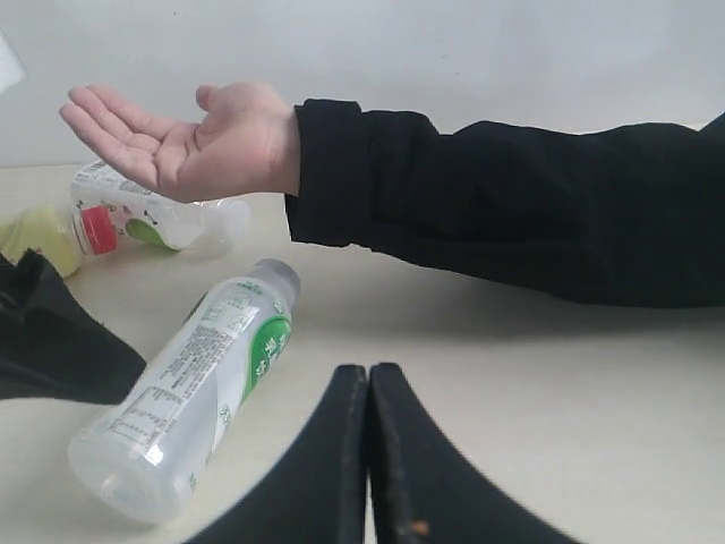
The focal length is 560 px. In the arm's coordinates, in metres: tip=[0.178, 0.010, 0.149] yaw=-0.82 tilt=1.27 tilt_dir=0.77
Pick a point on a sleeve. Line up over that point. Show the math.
Sleeve: at (510, 193)
Spot straight below the gripper: below the picture
Offset right in the picture ≈ 0.078 m
Offset up in the picture ≈ 0.186 m
Picture right, in the arm's axes = (cos(yaw), sin(yaw)) = (cos(-0.82), sin(-0.82)) = (0.682, -0.731)
Picture up, in the arm's axes = (-sin(yaw), cos(yaw)) = (0.731, 0.682)
Move = offset right × picture right + offset up × picture up = 0.078 × (0.682, -0.731) + 0.186 × (0.731, 0.682) = (0.189, 0.070) m
Target = tip + move = (0.178, 0.010) + (0.189, 0.070) = (0.367, 0.080) m
Distance to move = √(0.189² + 0.070²) = 0.202 m
Lined up to begin with (within 0.02 m)? 0.202 ≥ 0.02, so no
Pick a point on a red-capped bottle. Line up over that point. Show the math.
Red-capped bottle: at (148, 221)
Spot straight below the gripper: below the picture
Offset right in the picture ≈ -0.180 m
Offset up in the picture ≈ 0.304 m
Picture right, in the arm's axes = (cos(yaw), sin(yaw)) = (cos(-0.82), sin(-0.82)) = (0.682, -0.731)
Picture up, in the arm's axes = (-sin(yaw), cos(yaw)) = (0.731, 0.682)
Move = offset right × picture right + offset up × picture up = -0.180 × (0.682, -0.731) + 0.304 × (0.731, 0.682) = (0.099, 0.339) m
Target = tip + move = (0.178, 0.010) + (0.099, 0.339) = (0.277, 0.349) m
Distance to move = √(0.099² + 0.339²) = 0.353 m
Lined up to begin with (within 0.02 m)? 0.353 ≥ 0.02, so no
